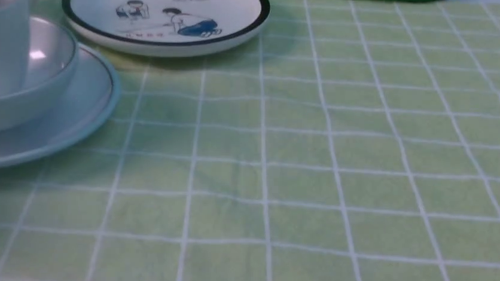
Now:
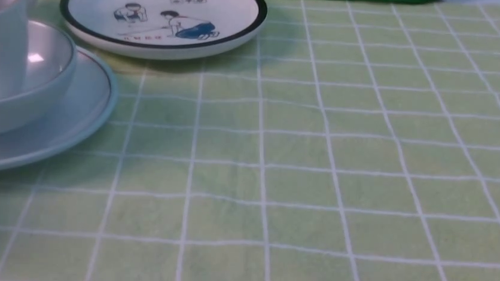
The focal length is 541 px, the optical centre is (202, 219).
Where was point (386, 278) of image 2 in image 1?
[388, 277]
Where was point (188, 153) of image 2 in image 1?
[190, 151]
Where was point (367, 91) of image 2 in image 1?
[370, 89]
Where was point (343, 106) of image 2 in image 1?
[346, 104]
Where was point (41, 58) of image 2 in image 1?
[43, 55]
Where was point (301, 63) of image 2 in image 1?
[304, 61]
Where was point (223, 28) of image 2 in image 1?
[226, 25]
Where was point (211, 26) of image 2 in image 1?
[213, 23]
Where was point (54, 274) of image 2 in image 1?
[55, 271]
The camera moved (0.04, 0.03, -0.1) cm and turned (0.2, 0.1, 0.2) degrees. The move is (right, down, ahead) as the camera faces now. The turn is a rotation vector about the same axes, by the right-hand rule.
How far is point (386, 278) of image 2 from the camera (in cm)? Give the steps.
In image 1: (388, 277)
Lens distortion: small
With the camera's turn undone = (388, 277) rotated by (-0.2, -0.1, -0.2) degrees = (387, 278)
Shift in x = 387 - 386 = 1 px, too small to triangulate
Depth by eye ≈ 29.9 cm
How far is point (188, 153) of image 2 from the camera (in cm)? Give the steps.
In image 1: (190, 151)
Lens distortion: small
With the camera's turn undone = (190, 151) rotated by (-0.2, -0.1, -0.2) degrees = (189, 153)
Shift in x = 189 - 188 = 1 px, too small to triangulate
Depth by eye ≈ 37.7 cm
